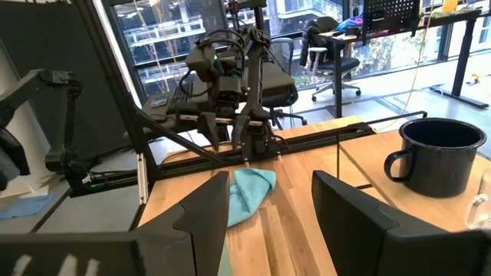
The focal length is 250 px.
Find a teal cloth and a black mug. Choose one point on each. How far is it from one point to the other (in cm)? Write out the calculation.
Teal cloth: at (255, 180), depth ≈ 68.7 cm
Black mug: at (442, 141), depth ≈ 39.6 cm
Gap across the image ≈ 31.6 cm
Depth gap = 68.7 - 39.6 = 29.1 cm
Total distance = sqrt(gap across the image^2 + depth gap^2) = sqrt(31.6^2 + 29.1^2) = 43.0 cm
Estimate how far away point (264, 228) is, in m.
0.571
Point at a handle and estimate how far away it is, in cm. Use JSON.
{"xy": [403, 153], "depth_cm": 36.9}
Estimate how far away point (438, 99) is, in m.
3.081
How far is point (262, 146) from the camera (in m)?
0.828
